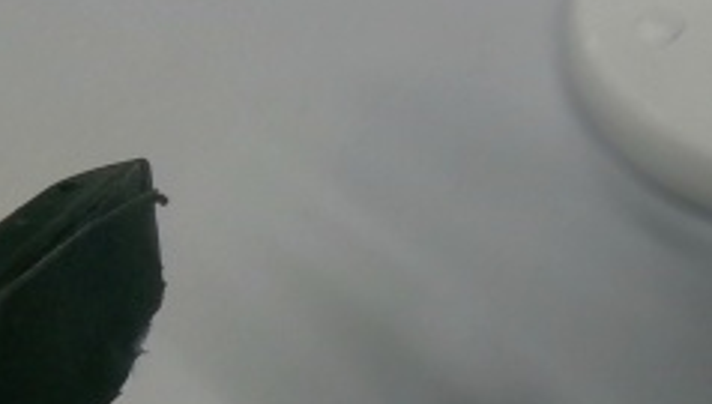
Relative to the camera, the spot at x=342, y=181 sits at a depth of 193 millimetres.
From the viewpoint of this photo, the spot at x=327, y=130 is 204 millimetres away.
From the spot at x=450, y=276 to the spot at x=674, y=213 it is 62 millimetres.
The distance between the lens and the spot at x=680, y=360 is 150 millimetres.
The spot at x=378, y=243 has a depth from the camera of 181 millimetres.
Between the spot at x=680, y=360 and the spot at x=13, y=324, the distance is 141 millimetres.
